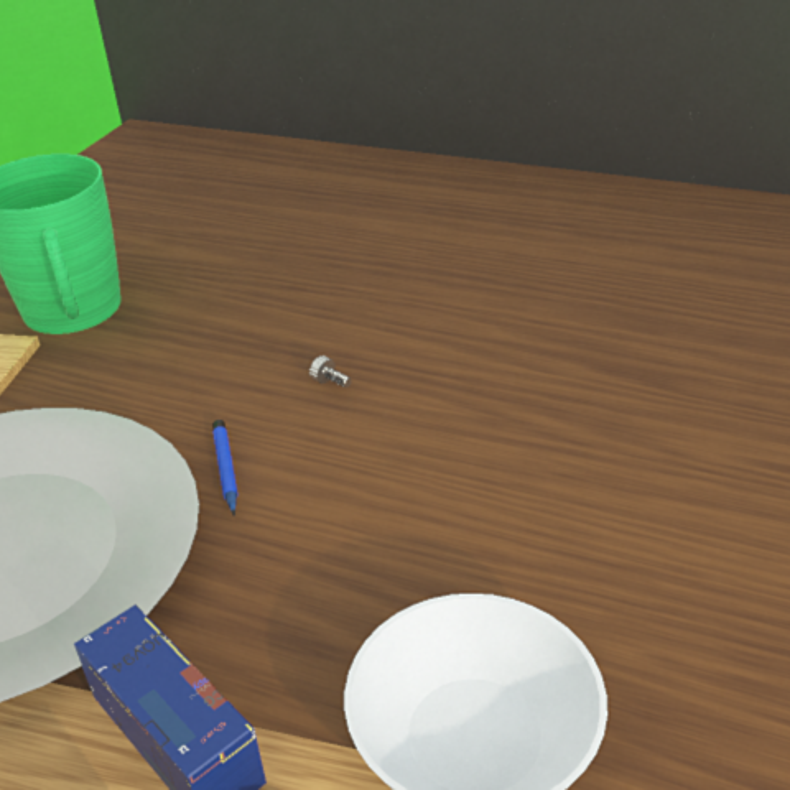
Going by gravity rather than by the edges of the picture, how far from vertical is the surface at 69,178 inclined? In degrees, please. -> Approx. 2 deg.
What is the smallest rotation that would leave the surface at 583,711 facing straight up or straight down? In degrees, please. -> Approx. 58 deg.
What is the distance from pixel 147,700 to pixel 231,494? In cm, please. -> Approx. 18 centimetres.
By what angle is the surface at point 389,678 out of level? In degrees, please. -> Approx. 50 deg.
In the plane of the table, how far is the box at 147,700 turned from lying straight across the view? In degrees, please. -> Approx. 47 deg.
